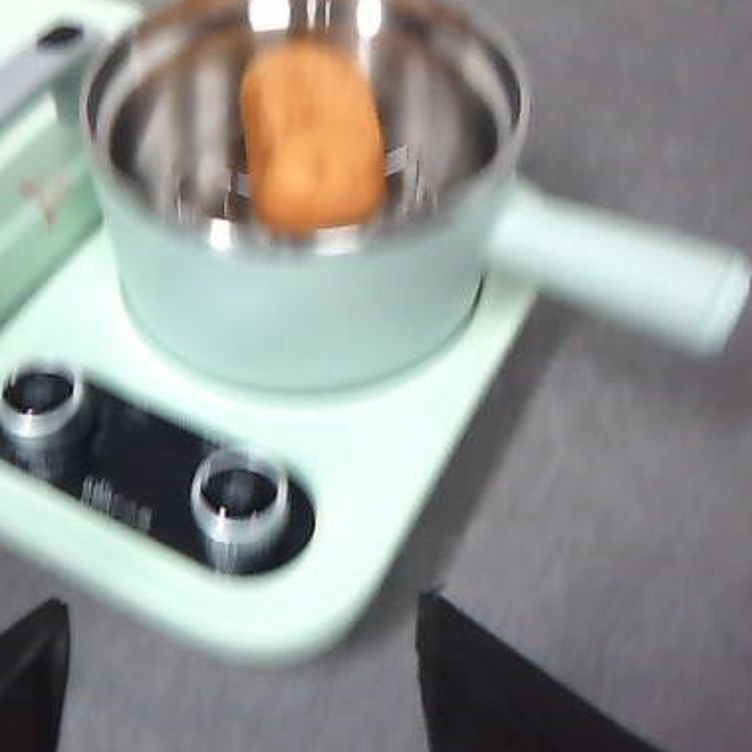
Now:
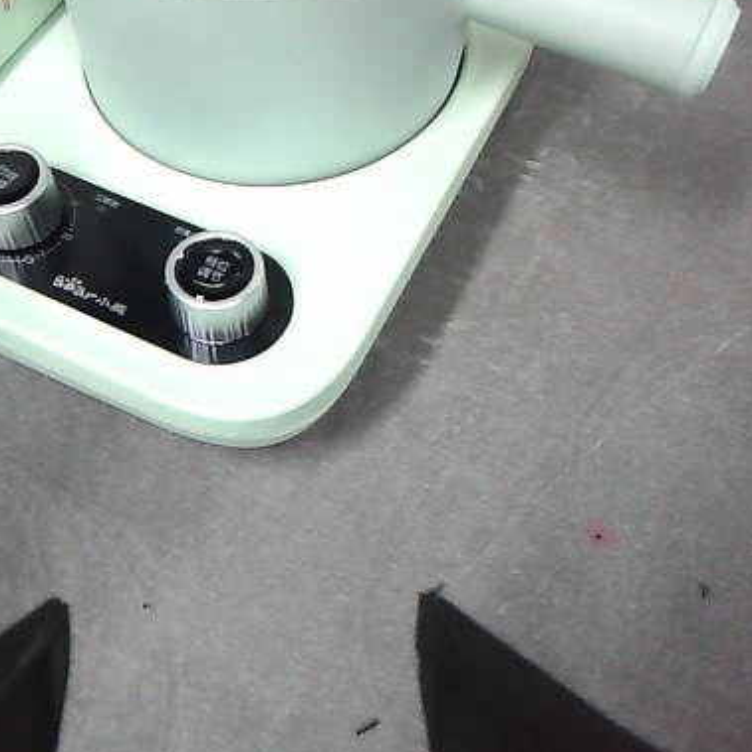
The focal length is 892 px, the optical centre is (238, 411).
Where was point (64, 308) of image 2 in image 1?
[92, 512]
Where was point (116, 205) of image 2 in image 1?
[146, 413]
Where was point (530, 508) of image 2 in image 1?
hidden
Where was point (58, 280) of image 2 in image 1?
[87, 482]
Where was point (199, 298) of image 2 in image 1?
[223, 513]
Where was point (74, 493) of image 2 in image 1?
[90, 695]
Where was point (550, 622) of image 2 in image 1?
out of view
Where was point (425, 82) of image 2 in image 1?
[446, 310]
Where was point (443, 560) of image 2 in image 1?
out of view
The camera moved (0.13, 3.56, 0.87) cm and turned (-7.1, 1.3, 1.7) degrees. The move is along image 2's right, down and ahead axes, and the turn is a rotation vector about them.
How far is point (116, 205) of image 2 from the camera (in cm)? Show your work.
Match in image 1: (146, 413)
Lens distortion: small
Corrected for the turn = (146, 413) rotated by (7.1, -1.3, -1.7) degrees = (123, 305)
Disparity in y = 305 - 205 = 100 px
Pixels from centre = 305 - 411 = -106 px
Depth = (focal length × move down - pixels from centre × move ahead) / disparity = (892 × 3.56 - (-106) × 0.87) / 100 = (3175.52 - (-92.22)) / 100 = 3267.74 / 100 = 32.7 cm
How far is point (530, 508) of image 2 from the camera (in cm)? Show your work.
Match in image 1: hidden, so can't triangulate
Depth ≈ 32.5 cm
